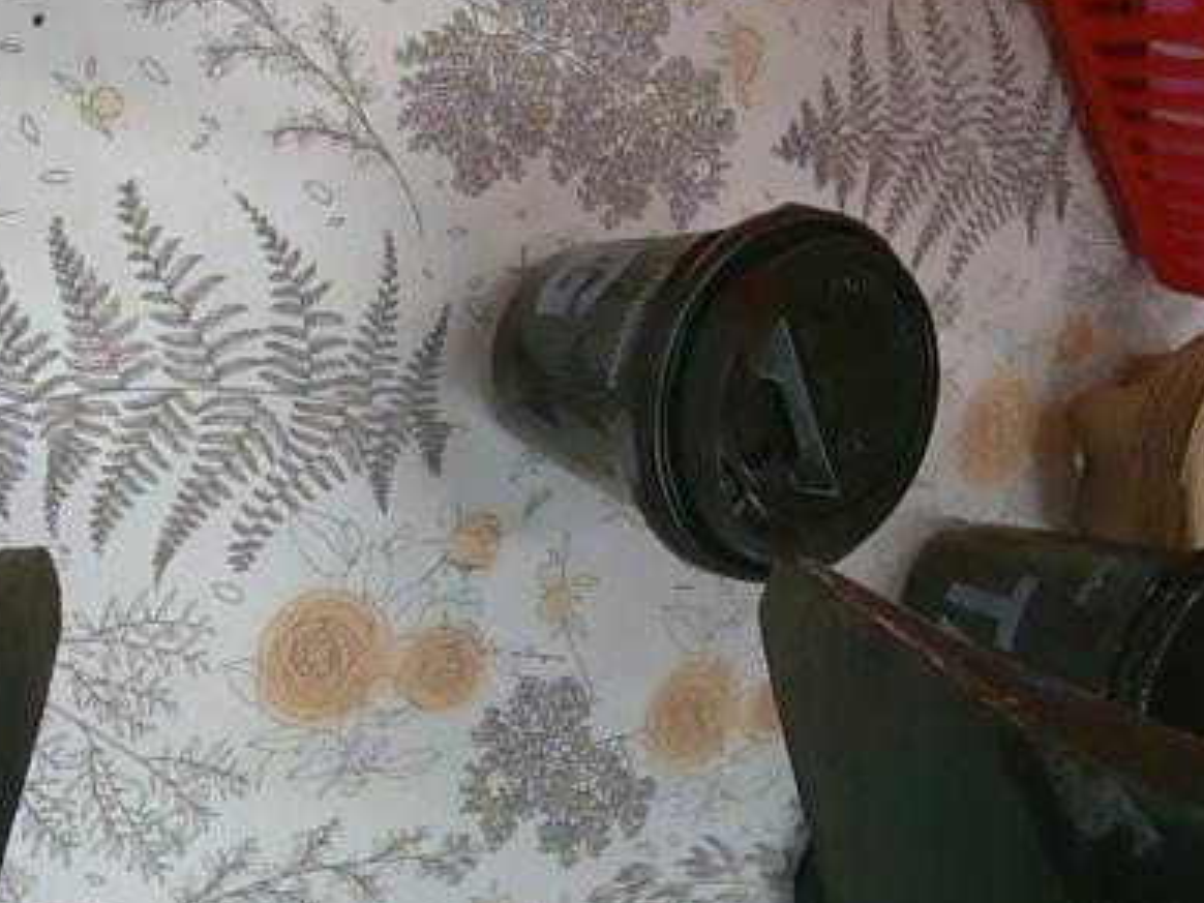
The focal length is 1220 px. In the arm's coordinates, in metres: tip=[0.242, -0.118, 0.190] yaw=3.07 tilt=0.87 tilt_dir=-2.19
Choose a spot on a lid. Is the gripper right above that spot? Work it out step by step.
Lid: pixel (802, 373)
Going straight down, the gripper lands at: (49, 410)
Offset right in the image ≈ 0.143 m
Offset up in the image ≈ 0.011 m
Image right, in the arm's axes = (cos(yaw), sin(yaw)) = (cos(3.07), sin(3.07)) = (-0.997, 0.072)
Image up, in the arm's axes = (-sin(yaw), cos(yaw)) = (-0.072, -0.997)
Move = offset right * image right + offset up * image up = 0.143 * (-0.997, 0.072) + 0.011 * (-0.072, -0.997) = (-0.143, -0.001) m
New position = tip + move = (0.242, -0.118) + (-0.143, -0.001) = (0.099, -0.119) m
Length of the move = sqrt((-0.143)^2 + (-0.001)^2) = 0.143 m
Lined up (within 0.02 m)? 0.143 >= 0.02, so no
